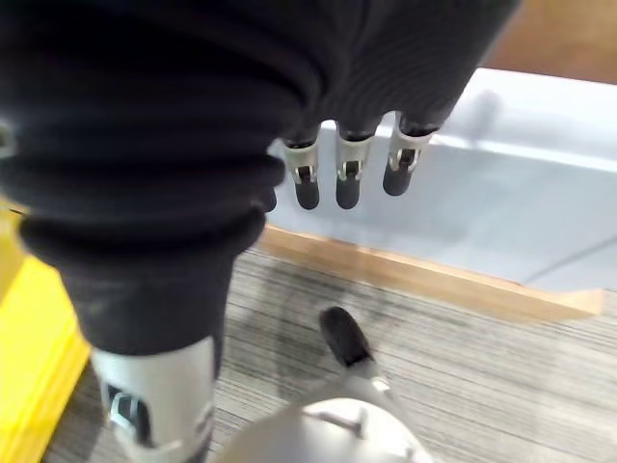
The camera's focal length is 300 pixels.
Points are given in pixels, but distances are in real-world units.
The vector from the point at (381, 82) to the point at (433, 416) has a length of 641 mm.
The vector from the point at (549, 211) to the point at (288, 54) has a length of 252 mm.
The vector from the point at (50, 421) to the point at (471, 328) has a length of 756 mm.
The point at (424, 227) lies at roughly 327 mm from the camera.
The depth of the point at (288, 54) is 52 mm.
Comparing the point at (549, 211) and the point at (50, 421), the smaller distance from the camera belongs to the point at (549, 211).
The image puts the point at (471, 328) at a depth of 596 mm.
